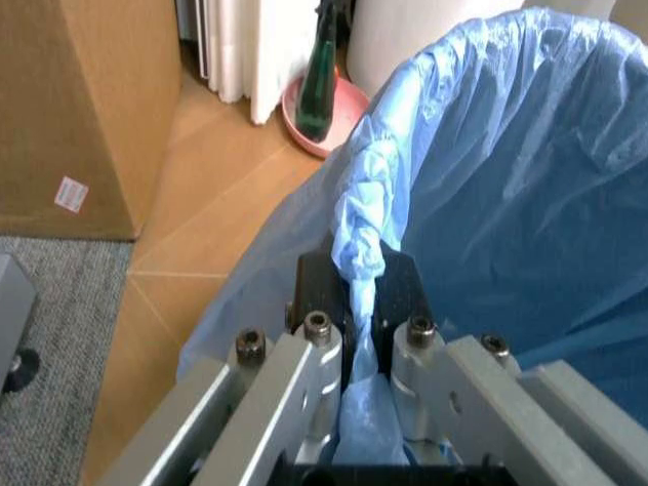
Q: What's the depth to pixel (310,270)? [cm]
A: 11.0
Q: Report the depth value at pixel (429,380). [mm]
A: 82
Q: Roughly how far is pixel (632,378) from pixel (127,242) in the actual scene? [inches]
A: 23.0
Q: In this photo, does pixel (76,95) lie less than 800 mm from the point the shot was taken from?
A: Yes.
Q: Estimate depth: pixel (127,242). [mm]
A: 511
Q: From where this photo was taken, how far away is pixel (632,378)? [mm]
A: 199
